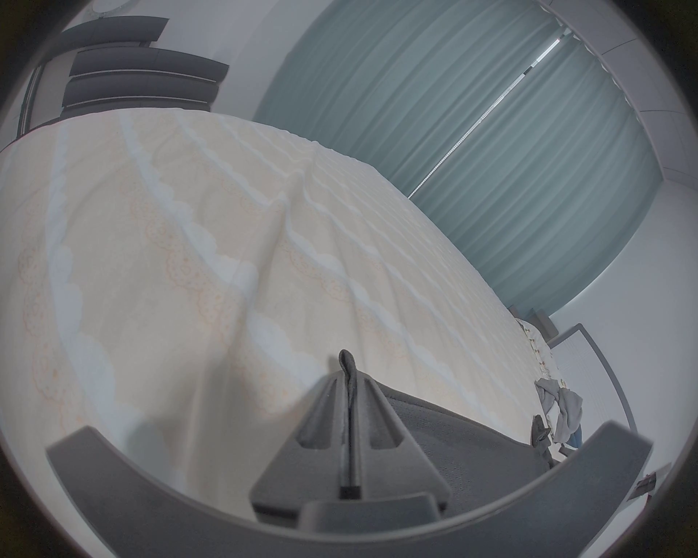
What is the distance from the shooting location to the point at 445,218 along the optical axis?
4.078ft

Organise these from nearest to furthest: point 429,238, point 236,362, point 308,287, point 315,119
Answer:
point 236,362
point 308,287
point 429,238
point 315,119

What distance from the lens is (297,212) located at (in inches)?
6.72

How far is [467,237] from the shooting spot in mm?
1249

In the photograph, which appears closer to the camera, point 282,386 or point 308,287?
point 282,386

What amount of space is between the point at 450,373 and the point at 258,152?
1.157ft

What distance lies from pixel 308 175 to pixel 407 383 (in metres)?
0.282

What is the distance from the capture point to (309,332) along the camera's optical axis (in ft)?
0.324

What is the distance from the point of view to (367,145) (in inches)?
47.87

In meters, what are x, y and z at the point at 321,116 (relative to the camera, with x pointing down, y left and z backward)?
(-1.318, 0.212, -1.224)

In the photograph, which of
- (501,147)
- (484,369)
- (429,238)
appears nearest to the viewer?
(484,369)

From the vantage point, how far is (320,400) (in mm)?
67

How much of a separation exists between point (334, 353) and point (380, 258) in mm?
140

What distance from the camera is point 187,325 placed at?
6.3 centimetres

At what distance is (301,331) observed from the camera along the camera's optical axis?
0.096m

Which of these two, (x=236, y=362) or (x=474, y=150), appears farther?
(x=474, y=150)

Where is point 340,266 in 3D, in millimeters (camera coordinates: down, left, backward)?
(-10, 6, -155)

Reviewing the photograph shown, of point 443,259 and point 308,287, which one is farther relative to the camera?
point 443,259

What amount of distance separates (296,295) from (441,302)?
212 mm

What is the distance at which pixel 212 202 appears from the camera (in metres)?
0.113

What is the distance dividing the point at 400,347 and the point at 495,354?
28.5 cm

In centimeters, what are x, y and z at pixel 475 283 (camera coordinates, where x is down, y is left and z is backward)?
(1.5, -46.7, -60.9)

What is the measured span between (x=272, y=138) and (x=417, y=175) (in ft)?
3.918
